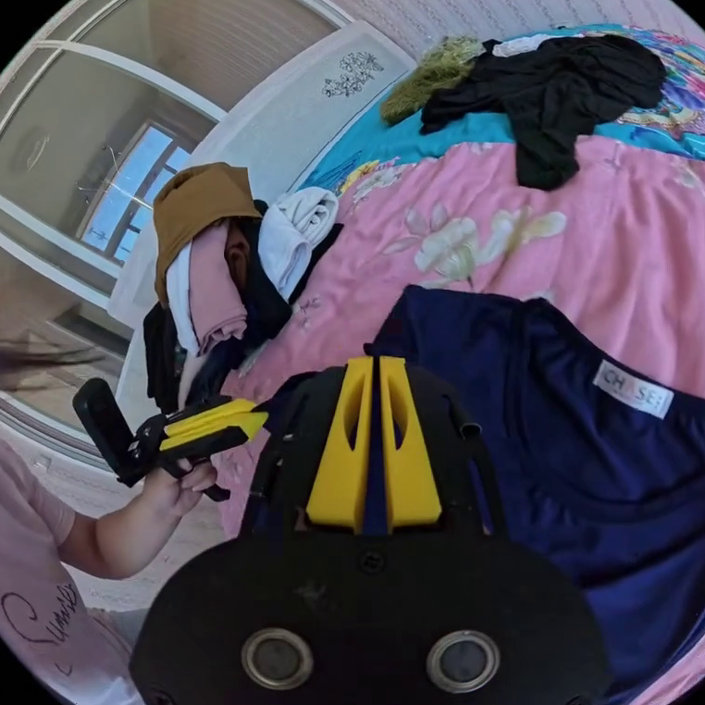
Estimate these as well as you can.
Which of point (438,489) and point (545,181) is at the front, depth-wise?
point (438,489)
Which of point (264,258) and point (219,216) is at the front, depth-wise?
point (219,216)
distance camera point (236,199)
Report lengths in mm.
about 423 millimeters
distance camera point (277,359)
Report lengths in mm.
about 484 millimeters
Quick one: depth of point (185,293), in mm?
about 419 millimeters
